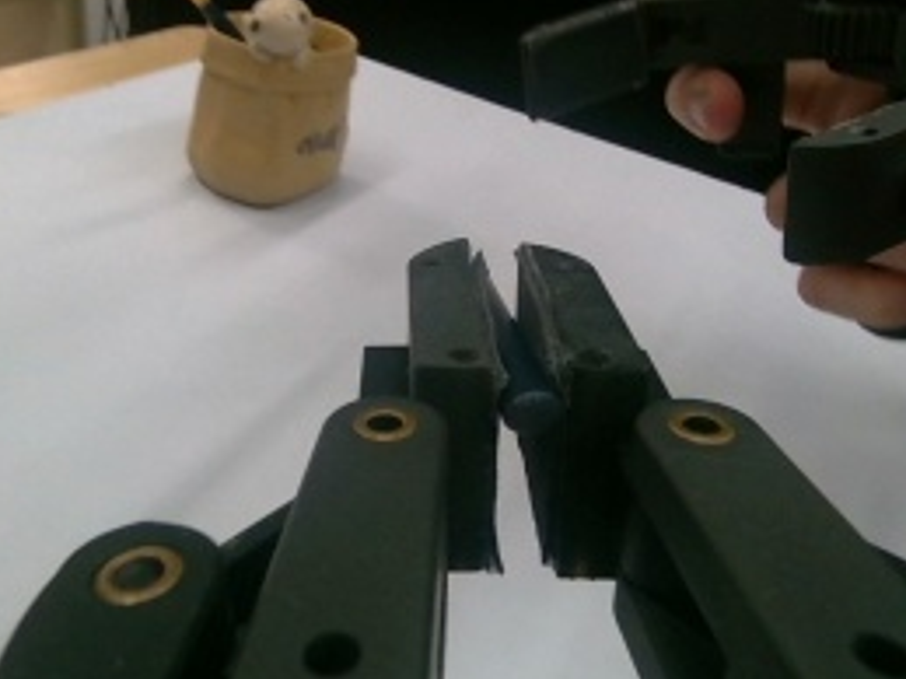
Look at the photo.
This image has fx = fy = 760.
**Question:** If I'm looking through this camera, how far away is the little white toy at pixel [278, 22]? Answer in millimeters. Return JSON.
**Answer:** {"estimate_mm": 328}

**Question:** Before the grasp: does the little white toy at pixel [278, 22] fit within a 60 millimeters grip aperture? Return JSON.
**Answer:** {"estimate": true}

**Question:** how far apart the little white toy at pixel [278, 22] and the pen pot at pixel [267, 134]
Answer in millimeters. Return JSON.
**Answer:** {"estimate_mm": 53}

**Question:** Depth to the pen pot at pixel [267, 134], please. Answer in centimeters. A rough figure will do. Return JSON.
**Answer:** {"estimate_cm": 36}

